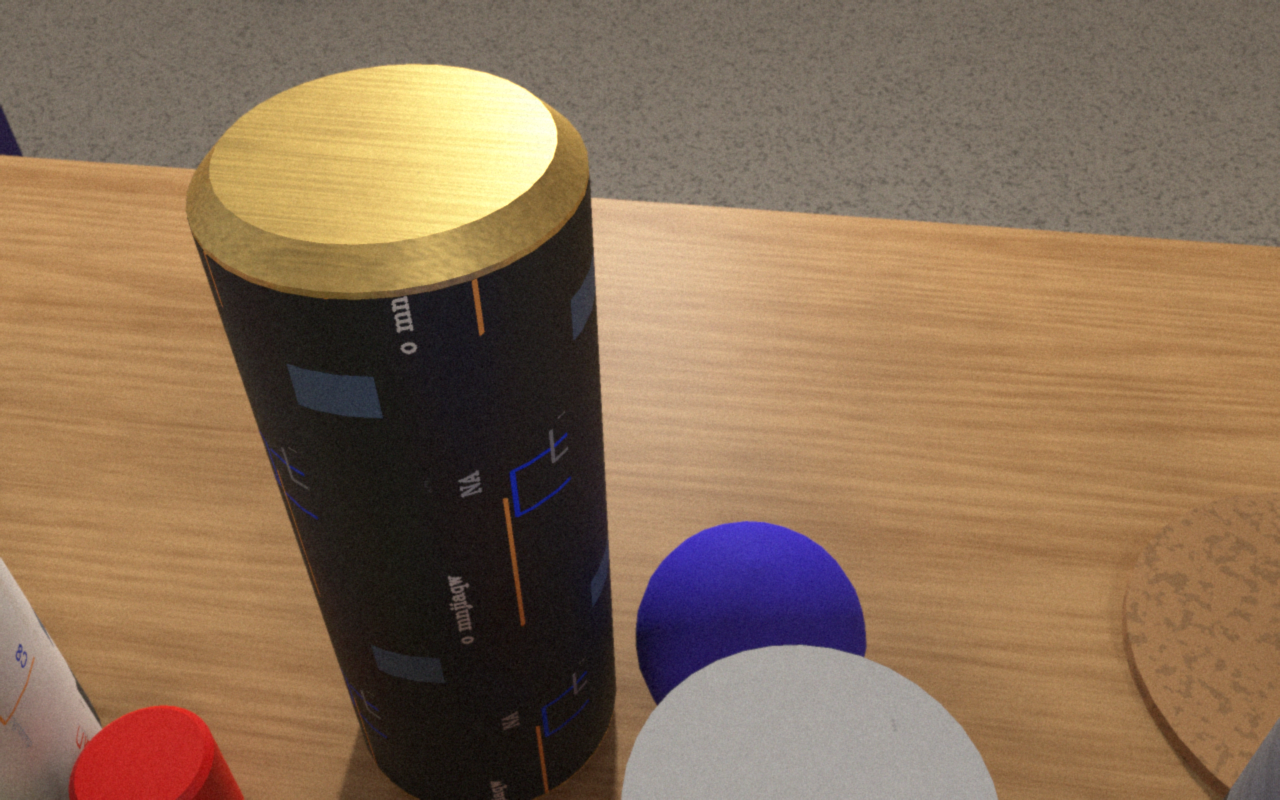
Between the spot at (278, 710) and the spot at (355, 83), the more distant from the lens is the spot at (278, 710).
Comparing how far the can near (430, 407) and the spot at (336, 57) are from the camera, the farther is the spot at (336, 57).
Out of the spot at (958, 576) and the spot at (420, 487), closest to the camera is the spot at (420, 487).
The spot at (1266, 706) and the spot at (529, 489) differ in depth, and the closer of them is the spot at (529, 489).
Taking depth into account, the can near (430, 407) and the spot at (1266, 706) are 188 mm apart.
